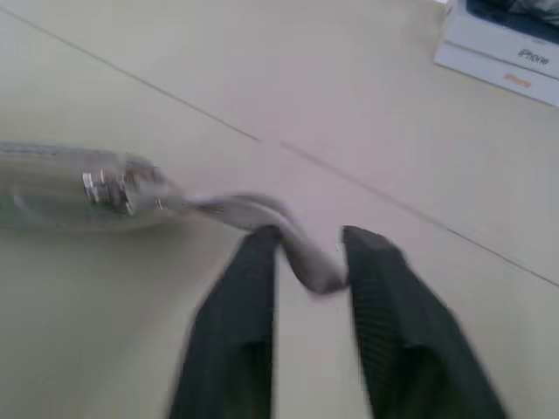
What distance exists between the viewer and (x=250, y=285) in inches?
2.66

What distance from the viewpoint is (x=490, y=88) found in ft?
1.192

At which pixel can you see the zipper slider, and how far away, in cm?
(114, 187), 14.5 cm

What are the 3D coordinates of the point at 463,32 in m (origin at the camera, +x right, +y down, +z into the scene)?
(0.200, -0.189, 0.365)

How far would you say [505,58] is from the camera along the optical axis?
1.213ft

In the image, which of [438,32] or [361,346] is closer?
[361,346]

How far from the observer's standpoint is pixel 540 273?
0.231 meters

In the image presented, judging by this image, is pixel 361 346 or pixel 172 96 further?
pixel 172 96

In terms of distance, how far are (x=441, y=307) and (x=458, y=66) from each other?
399 millimetres

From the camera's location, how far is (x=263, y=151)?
0.867ft

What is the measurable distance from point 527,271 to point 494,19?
27.2 cm

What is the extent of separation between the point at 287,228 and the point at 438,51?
1.263 feet

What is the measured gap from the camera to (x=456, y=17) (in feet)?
1.173

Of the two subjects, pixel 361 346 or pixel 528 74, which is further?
pixel 528 74

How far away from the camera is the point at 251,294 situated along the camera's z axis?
2.59 inches

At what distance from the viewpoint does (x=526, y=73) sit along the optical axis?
37.3cm

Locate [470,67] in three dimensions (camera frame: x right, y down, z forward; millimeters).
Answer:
(215, -158, 380)

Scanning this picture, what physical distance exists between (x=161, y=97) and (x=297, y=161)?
12.8 centimetres
